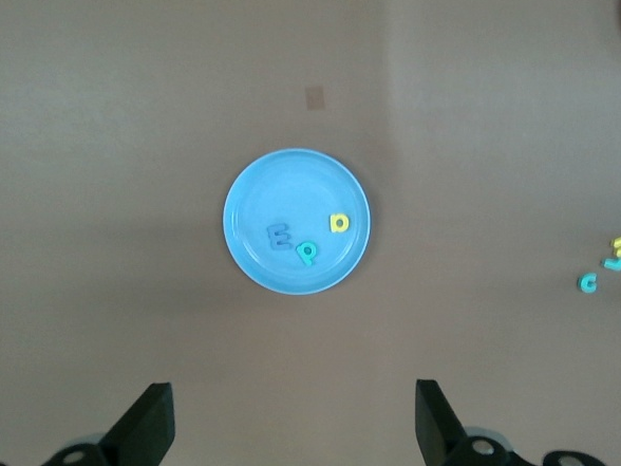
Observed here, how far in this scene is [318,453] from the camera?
25.09 inches

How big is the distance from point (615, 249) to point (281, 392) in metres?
0.524

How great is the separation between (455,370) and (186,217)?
45.2 cm

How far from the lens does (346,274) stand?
0.558 meters

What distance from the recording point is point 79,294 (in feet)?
1.994

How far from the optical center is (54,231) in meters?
0.593

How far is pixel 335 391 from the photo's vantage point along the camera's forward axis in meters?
0.617

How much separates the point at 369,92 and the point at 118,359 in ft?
1.751

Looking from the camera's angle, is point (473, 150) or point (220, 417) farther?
point (220, 417)

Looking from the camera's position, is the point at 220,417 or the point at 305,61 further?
the point at 220,417

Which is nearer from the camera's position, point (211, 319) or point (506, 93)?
point (506, 93)

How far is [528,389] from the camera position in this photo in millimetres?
602

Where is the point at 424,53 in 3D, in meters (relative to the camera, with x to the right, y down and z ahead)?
(0.147, -0.233, 0.525)

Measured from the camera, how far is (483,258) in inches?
22.42

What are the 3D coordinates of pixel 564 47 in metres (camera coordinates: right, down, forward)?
(0.328, -0.240, 0.516)

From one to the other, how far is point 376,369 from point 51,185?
53.6 centimetres

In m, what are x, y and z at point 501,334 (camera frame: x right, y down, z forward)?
(0.279, 0.149, 0.588)

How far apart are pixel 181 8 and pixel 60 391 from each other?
0.587 metres

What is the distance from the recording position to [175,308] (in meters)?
0.604

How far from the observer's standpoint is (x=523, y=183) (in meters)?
0.549

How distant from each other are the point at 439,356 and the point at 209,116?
1.553 ft
